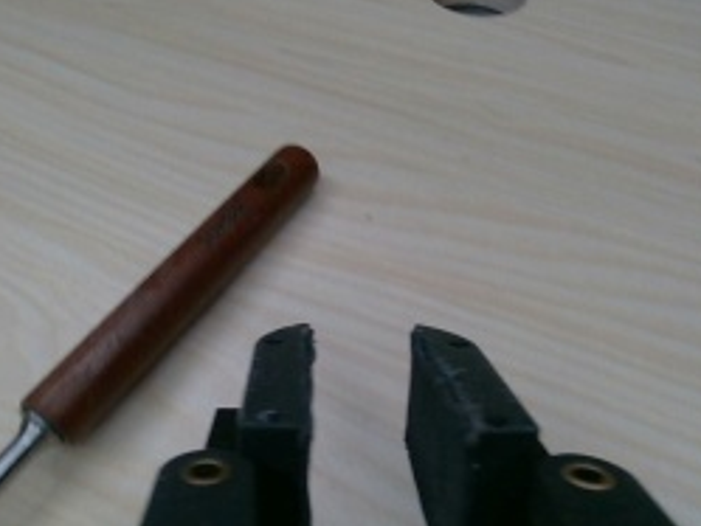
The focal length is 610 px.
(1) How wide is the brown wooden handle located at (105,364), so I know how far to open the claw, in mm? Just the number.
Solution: 18
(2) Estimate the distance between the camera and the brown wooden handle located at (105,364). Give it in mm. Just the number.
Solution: 163
